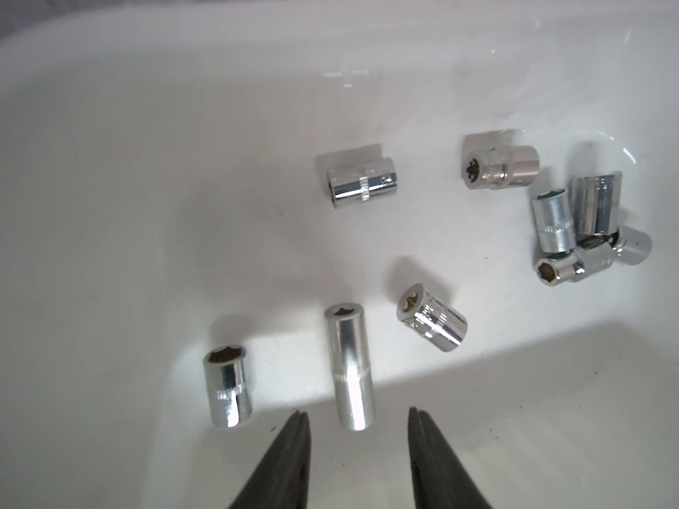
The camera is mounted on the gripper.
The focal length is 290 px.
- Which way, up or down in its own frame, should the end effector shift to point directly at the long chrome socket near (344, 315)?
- up
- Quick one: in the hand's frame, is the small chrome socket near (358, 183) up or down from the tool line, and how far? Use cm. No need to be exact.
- up: 7 cm
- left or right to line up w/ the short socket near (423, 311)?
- right
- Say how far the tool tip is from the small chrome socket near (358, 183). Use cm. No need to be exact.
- roughly 8 cm
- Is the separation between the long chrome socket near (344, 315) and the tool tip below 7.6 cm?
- yep
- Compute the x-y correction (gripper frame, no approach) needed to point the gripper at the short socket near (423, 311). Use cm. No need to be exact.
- right: 2 cm and up: 2 cm
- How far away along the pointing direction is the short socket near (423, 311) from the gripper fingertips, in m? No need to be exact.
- roughly 0.03 m
